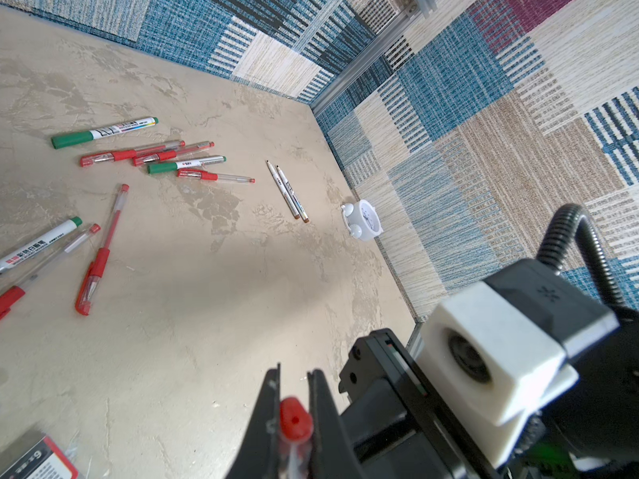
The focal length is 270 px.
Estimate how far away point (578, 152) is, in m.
0.567
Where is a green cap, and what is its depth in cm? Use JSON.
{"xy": [70, 138], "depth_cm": 30.7}
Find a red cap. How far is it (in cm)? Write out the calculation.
Location: (297, 427)
Edges: (292, 396), (299, 442)
Size in pixels = √((299 - 292)² + (442 - 396)²) = 47 px
Real size ≈ 1.2 cm
Depth = focal length × real size / size in pixels = 270 × 1.2 / 47 = 6.9 cm
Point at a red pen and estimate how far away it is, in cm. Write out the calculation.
Location: (94, 274)
Edges: (80, 313), (126, 184)
Size in pixels = √((126 - 80)² + (313 - 184)²) = 137 px
Real size ≈ 14.8 cm
Depth = focal length × real size / size in pixels = 270 × 14.8 / 137 = 29.2 cm
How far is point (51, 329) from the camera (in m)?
0.242
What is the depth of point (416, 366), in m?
0.154
